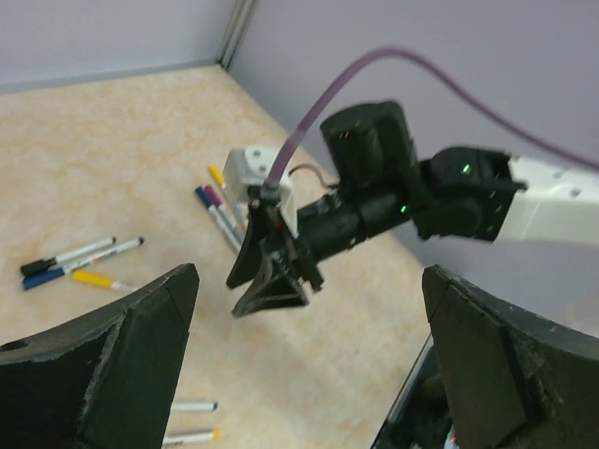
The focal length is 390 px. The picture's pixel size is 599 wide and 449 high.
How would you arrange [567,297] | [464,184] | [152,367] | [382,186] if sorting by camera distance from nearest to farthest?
[152,367] < [464,184] < [382,186] < [567,297]

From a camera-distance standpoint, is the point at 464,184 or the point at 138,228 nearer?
the point at 464,184

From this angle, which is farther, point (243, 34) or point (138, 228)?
point (243, 34)

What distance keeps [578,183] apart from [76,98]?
68.0cm

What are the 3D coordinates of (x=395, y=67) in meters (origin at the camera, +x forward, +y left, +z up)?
(0.706, -0.179, 0.292)

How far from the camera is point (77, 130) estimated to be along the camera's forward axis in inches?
22.68

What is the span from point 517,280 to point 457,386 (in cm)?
74.0

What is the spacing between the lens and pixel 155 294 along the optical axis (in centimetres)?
11.2

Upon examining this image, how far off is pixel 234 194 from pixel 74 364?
0.763 ft

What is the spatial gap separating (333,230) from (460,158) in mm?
129

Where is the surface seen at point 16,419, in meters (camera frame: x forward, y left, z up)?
(0.061, 0.045, -0.031)

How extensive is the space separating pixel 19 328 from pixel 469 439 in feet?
1.45

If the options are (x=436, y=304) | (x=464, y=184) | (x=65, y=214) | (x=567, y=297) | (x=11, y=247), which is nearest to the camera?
(x=436, y=304)

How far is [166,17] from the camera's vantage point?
71.2 centimetres

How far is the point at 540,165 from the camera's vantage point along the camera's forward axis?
12.91 inches

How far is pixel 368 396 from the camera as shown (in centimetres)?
53.7

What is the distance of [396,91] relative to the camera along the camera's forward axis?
28.47 inches

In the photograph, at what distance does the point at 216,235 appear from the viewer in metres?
0.58

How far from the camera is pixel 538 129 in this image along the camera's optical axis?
61.9 cm

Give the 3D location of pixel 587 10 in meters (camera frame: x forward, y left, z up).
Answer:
(0.529, -0.407, 0.303)

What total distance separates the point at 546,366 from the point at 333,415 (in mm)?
481

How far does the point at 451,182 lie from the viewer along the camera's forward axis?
1.018 feet

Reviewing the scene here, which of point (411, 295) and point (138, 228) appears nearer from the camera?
point (138, 228)
